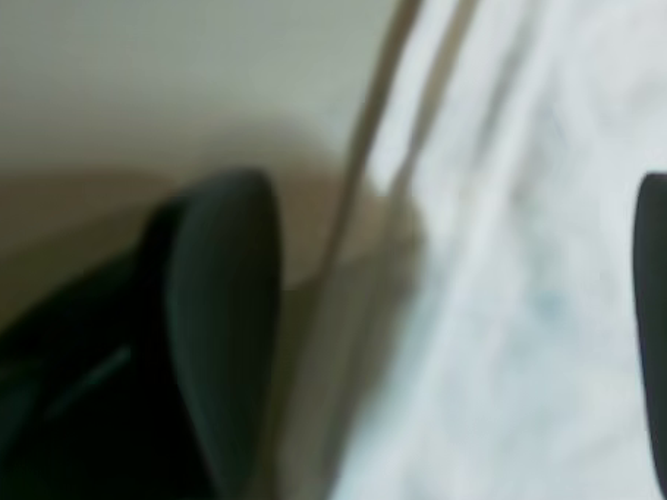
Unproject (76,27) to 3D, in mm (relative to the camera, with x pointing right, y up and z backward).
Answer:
(-36, 32, -125)

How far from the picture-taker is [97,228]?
0.121 meters

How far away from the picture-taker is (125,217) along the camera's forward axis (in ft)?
0.403

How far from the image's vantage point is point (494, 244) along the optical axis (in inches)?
5.53

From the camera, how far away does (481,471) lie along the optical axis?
5.27 inches

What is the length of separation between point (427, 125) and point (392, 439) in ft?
0.178

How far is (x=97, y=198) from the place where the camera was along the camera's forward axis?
0.122 meters

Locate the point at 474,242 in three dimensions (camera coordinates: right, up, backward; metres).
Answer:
(0.025, 0.001, -0.139)

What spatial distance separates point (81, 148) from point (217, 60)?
2.5 centimetres

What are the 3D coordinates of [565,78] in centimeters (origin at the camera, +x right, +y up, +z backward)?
(4.5, 3.3, -15.0)

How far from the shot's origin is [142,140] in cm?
12.5

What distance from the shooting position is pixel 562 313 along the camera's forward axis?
0.468 feet

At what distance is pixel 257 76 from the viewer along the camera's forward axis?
0.433 feet

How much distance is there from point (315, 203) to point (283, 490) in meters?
0.045

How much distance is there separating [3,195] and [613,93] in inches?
4.27

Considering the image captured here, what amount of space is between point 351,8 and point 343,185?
1.22 inches

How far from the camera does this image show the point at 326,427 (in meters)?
0.127

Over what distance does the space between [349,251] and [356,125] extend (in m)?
0.022
